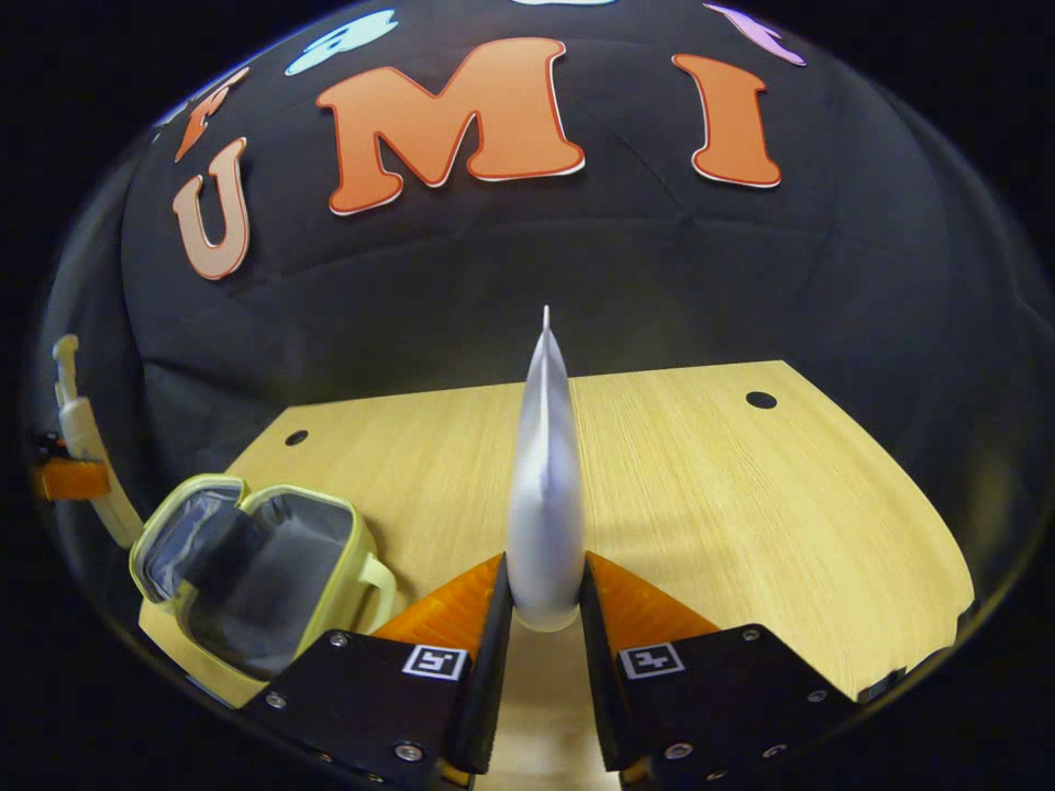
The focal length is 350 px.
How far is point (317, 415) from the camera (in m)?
0.64
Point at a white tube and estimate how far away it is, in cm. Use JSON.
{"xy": [542, 517], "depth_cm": 10.2}
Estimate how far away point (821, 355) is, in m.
0.59
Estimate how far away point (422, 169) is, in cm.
35.3
